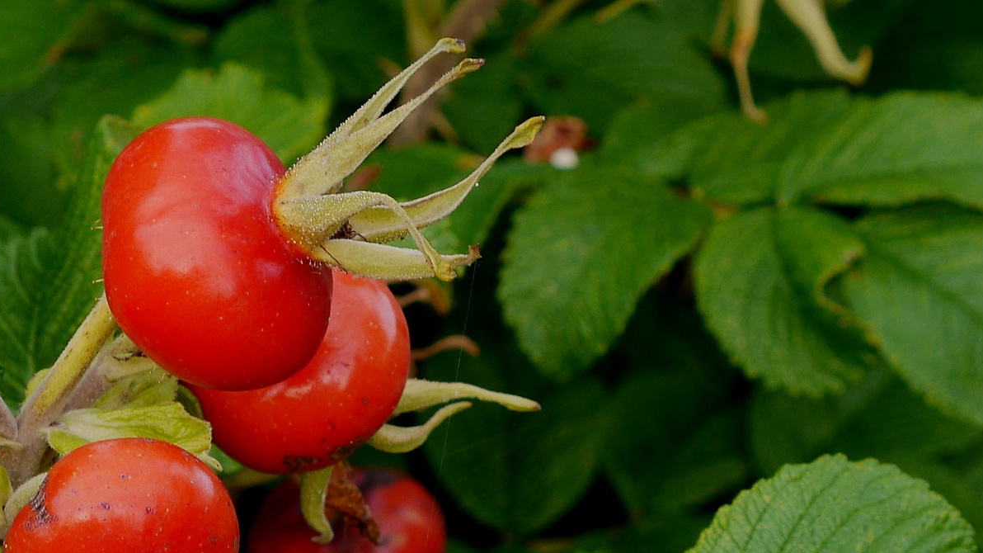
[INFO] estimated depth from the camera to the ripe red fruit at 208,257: 14.3 cm
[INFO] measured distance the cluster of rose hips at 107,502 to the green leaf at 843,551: 8.2 cm
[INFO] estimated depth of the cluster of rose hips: 14.5 cm
